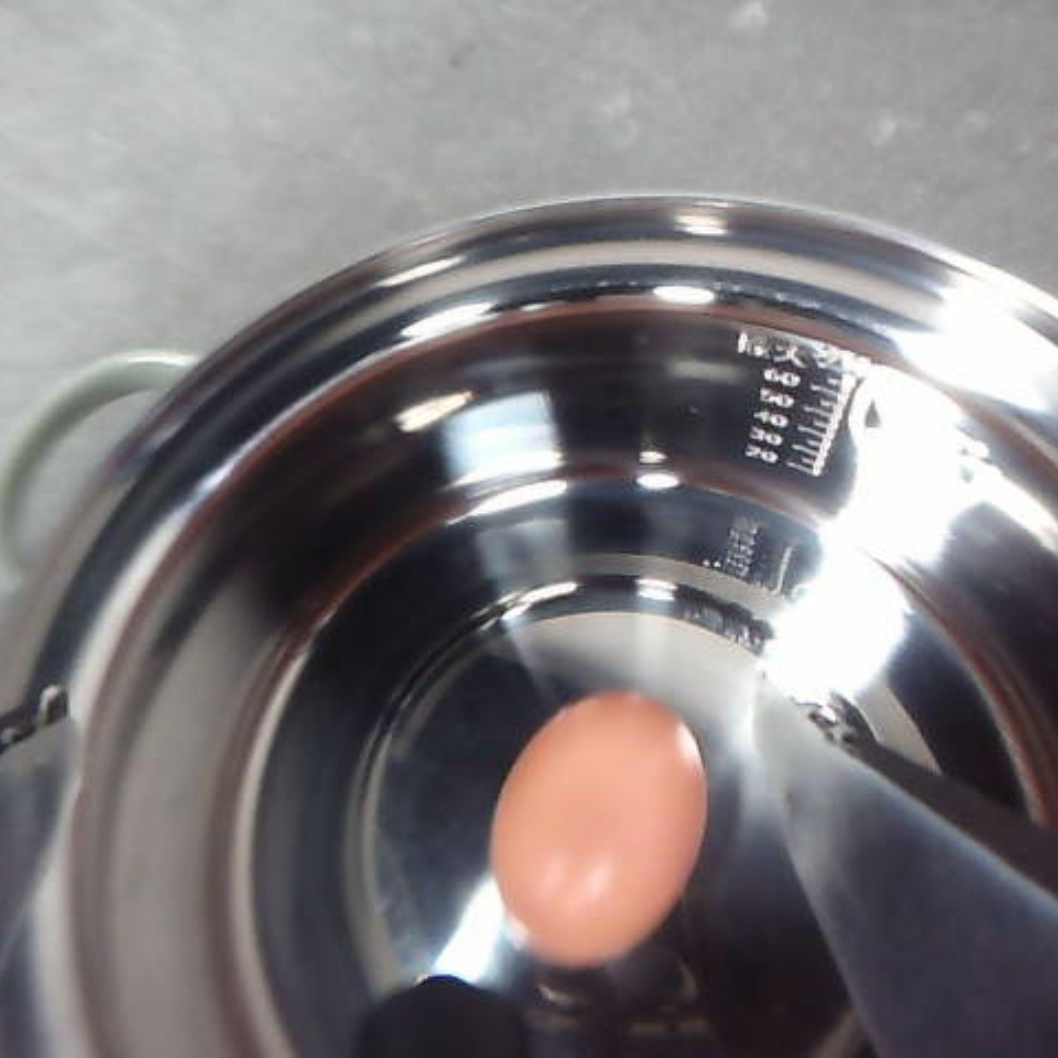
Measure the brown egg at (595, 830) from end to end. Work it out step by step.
Actual size ~ 5.9 cm
Edges: (535, 951), (660, 703)
Size in the image = sqrt((660 - 535)**2 + (951 - 703)**2) = 278 px
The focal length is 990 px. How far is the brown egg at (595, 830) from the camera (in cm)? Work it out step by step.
Distance from the camera = focal length * actual size / size in the image = 990 * 5.9 / 278 = 21.0 cm
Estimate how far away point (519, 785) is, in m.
0.215
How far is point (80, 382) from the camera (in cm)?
27.3
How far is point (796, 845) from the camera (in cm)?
12.3
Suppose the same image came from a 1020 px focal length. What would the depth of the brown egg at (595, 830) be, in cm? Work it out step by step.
Distance from the camera = focal length * actual size / size in the image = 1020 * 5.9 / 278 = 21.6 cm
